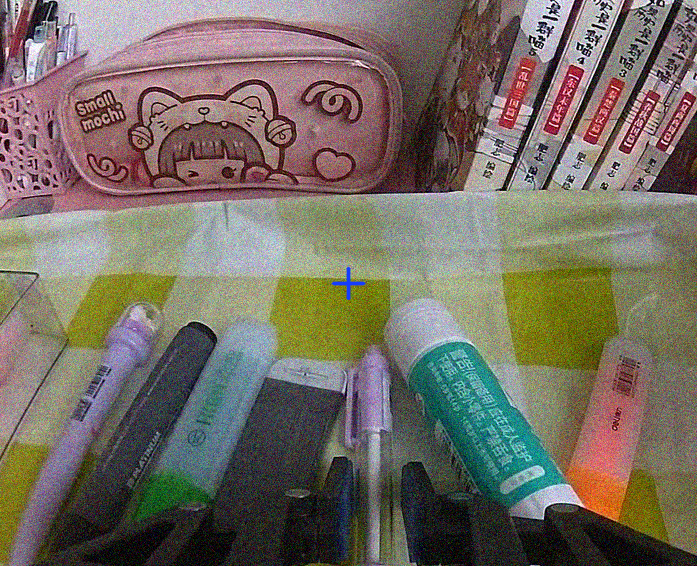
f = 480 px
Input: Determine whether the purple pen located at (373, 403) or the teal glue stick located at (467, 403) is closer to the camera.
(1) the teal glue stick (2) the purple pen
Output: (1)
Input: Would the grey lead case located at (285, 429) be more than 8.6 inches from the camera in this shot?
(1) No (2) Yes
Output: (1)
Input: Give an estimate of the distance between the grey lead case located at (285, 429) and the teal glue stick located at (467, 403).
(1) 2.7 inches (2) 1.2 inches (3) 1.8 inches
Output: (1)
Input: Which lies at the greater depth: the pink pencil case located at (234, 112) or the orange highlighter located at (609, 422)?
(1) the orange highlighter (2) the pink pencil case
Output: (2)
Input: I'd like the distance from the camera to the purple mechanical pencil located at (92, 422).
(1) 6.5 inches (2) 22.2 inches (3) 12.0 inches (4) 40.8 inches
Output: (1)
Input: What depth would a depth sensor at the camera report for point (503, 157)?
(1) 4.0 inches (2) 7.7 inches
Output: (2)
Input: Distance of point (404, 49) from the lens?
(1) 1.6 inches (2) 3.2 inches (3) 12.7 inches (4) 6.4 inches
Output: (3)
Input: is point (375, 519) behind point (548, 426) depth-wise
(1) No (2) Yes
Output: (1)
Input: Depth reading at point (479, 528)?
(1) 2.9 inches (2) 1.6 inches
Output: (1)
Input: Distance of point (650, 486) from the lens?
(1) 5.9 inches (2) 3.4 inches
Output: (1)
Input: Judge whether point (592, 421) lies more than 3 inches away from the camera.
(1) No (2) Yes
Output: (2)
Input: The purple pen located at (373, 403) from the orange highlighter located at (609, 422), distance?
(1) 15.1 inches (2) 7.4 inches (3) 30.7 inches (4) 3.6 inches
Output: (4)
